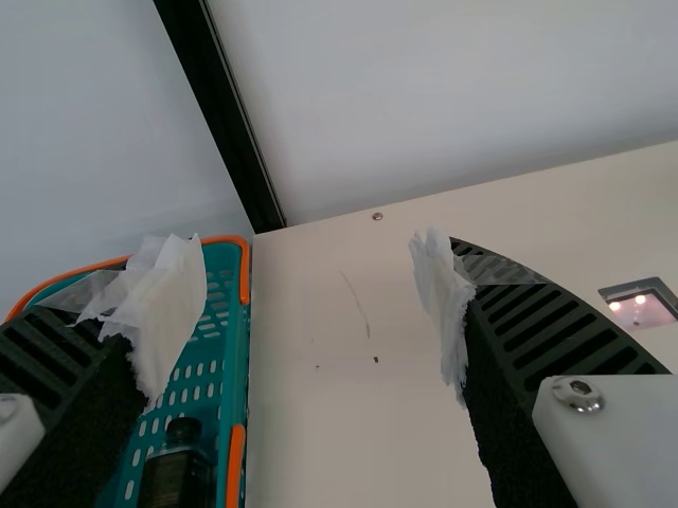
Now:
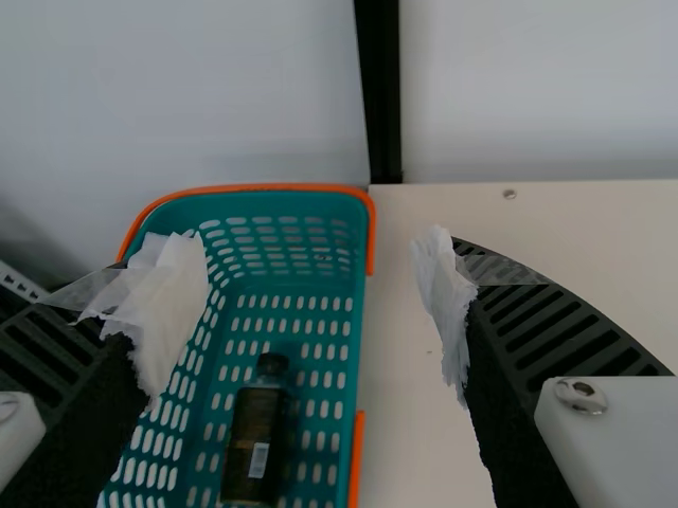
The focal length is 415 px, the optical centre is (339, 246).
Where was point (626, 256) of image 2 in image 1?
[481, 245]
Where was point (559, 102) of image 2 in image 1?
[396, 132]
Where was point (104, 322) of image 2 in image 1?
on the gripper
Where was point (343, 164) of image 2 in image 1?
[231, 224]
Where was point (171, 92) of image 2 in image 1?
[50, 184]
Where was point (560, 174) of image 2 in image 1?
[423, 194]
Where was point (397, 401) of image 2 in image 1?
[292, 421]
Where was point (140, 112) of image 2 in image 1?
[23, 209]
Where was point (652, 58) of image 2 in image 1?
[451, 86]
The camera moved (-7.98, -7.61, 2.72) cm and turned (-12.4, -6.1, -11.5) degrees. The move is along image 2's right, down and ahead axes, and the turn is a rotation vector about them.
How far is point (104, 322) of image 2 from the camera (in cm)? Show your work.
Match in image 1: it moves with the camera, so can't triangulate
Depth ≈ 9.4 cm
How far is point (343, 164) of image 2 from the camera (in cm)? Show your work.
Match in image 1: (231, 224)
Lens distortion: small
Without the rotation = (231, 224) rotated by (12.4, 6.1, 11.5) degrees = (289, 116)
Shift in x = 289 − 343 = -54 px
Pixels from centre = 289 − 339 = -50 px
Depth = (focal length × move right − pixels from centre × move ahead) / shift = (415 × (-7.98) − (-50) × 2.72) / (-54) = (-3311.7 − (-136)) / (-54) = -3175.7 / (-54) = 58.8 cm
